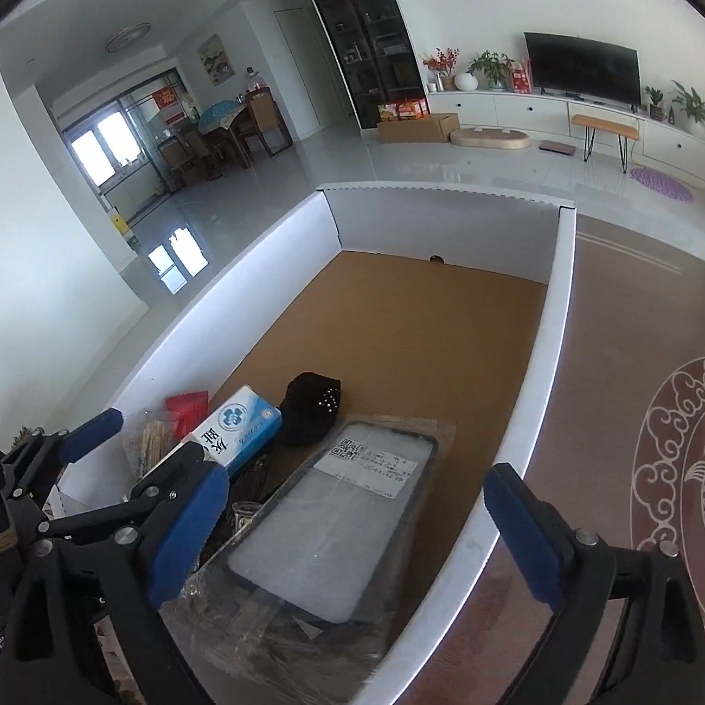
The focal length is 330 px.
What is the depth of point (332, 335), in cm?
33.9
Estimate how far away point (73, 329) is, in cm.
135.7
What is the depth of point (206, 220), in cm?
249.6
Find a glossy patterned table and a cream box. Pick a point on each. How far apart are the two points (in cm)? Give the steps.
Glossy patterned table: pixel (619, 380), depth ≈ 21.9 cm
Cream box: pixel (239, 429), depth ≈ 20.3 cm
Gap across the image ≈ 30.2 cm
Depth gap = 21.9 − 20.3 = 1.6 cm
Distance = √(gap across the image² + depth gap²) = √(30.2² + 1.6²) = 30.2 cm
